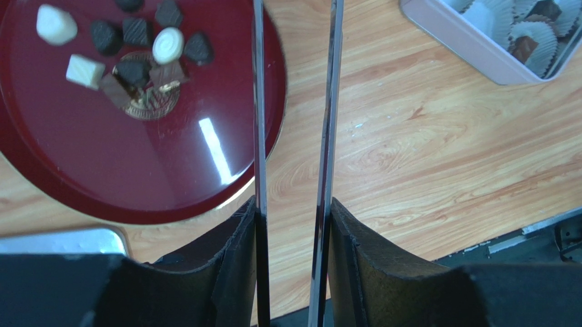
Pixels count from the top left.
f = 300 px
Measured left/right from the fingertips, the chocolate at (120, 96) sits 18.1cm to the left.
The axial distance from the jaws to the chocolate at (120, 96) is 16.6cm.
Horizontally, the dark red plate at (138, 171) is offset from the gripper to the left.
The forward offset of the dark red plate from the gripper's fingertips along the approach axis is 12.6cm.
